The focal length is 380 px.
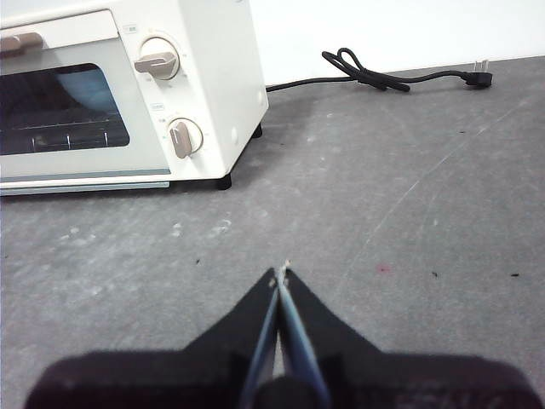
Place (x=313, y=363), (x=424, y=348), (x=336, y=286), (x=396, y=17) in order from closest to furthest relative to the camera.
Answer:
(x=313, y=363) → (x=424, y=348) → (x=336, y=286) → (x=396, y=17)

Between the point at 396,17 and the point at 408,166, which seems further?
the point at 396,17

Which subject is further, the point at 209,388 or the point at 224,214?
the point at 224,214

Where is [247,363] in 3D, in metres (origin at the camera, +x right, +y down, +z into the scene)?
(-0.006, 0.030, 0.072)

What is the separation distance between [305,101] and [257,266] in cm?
40.4

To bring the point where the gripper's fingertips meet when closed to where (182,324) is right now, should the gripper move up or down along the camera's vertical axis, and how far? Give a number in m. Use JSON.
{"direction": "down", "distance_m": 0.063}

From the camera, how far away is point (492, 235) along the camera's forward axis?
12.09 inches

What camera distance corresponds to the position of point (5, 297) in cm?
34.1

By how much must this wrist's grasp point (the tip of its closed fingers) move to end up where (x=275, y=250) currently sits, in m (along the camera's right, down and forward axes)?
(-0.003, 0.016, 0.202)

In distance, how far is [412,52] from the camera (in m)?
0.689

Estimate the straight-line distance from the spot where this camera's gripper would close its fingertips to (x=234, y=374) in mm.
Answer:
73

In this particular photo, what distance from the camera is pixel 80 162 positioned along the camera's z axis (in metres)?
0.438

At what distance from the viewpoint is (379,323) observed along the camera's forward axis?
0.838 feet

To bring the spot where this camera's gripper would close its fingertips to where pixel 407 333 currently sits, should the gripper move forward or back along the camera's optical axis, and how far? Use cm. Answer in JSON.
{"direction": "forward", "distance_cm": 11.2}

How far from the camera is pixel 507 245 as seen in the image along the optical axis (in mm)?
295

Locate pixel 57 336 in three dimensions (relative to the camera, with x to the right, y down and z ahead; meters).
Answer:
(-0.168, 0.101, 0.292)

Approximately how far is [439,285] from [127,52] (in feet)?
1.068

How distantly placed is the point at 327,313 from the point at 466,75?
579mm

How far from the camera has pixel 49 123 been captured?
0.416 meters

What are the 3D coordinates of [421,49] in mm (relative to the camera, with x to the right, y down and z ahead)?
(251, -272, 685)

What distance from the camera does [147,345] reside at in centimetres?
27.2

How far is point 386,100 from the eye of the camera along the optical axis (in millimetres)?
595

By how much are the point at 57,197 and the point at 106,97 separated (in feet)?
0.614

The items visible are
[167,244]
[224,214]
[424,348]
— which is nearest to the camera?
[424,348]

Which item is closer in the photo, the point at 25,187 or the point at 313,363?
the point at 313,363

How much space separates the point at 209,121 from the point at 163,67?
0.064 metres

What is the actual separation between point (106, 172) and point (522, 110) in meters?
0.514
